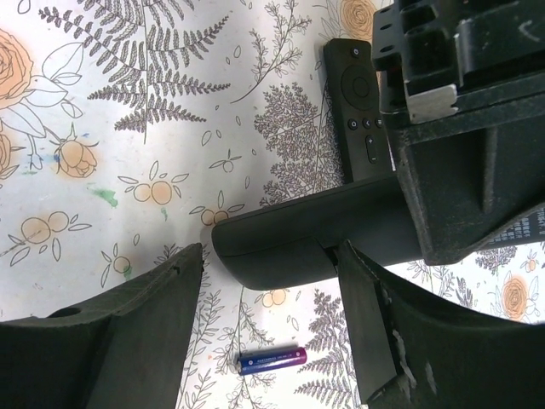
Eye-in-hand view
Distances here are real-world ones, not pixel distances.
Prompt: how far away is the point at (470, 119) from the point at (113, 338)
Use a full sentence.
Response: From the point at (113, 338) to the point at (470, 119) it is 3.5 inches.

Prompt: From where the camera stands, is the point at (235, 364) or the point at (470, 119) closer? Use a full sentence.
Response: Looking at the point at (235, 364) and the point at (470, 119), what sits nearer the lens is the point at (470, 119).

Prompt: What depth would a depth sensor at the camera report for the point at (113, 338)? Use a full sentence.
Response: In this image, the depth of the point at (113, 338) is roughly 2.6 inches.

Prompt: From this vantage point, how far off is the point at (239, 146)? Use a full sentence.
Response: From the lens, the point at (239, 146) is about 8.0 inches away.

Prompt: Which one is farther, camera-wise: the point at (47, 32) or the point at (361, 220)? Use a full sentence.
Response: Between the point at (361, 220) and the point at (47, 32), the one that lies farther from the camera is the point at (47, 32).

